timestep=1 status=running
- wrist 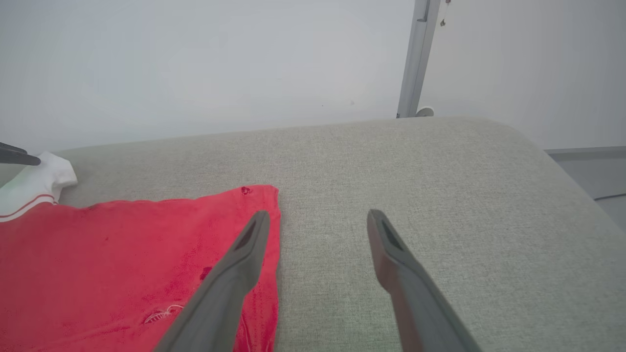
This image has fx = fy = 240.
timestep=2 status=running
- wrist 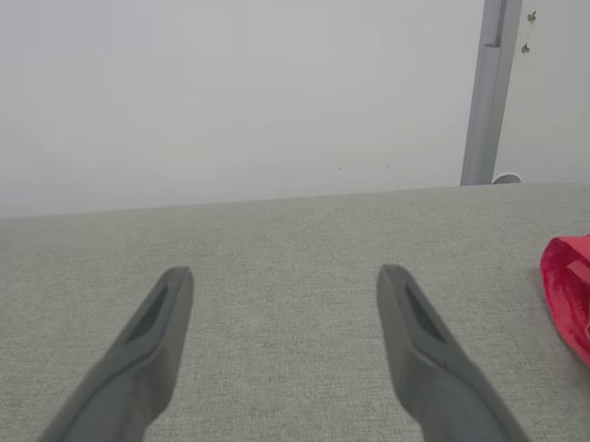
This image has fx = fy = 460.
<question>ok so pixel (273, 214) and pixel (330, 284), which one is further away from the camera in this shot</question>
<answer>pixel (273, 214)</answer>
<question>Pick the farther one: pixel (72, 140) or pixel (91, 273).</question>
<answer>pixel (72, 140)</answer>
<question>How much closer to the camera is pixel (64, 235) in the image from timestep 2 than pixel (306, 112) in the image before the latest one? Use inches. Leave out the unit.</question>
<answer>5</answer>
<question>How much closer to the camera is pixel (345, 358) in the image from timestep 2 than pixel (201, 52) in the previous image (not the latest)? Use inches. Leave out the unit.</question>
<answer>7</answer>
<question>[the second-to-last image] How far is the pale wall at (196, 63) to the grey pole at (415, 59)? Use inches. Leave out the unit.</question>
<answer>18</answer>
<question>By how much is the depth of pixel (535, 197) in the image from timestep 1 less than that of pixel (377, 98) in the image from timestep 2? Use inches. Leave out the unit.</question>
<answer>13</answer>
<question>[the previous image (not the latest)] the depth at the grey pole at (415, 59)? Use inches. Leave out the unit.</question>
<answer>20</answer>
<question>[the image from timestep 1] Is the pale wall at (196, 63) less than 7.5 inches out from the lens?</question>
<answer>no</answer>
